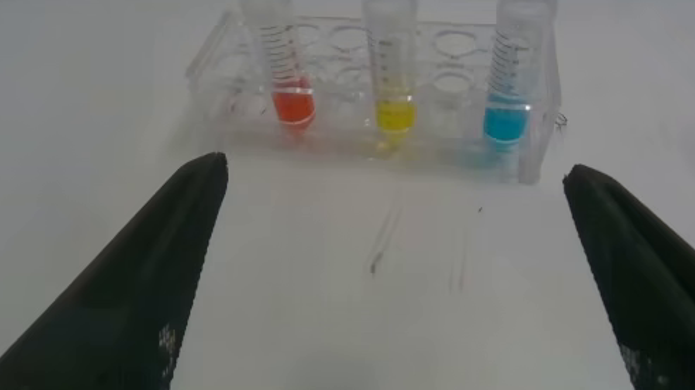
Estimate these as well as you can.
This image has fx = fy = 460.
(1) What's the camera's distance to the tube rack near (339,93)? I need it in inches. Round it.
Solution: 13 in
(2) please estimate depth for the red-orange tube near (272,55)
I need it in inches. Round it.
Solution: 11 in
(3) Give the depth of the surface at (470,330) relative to the camera. I need it in inches. Round it.
Solution: 10 in
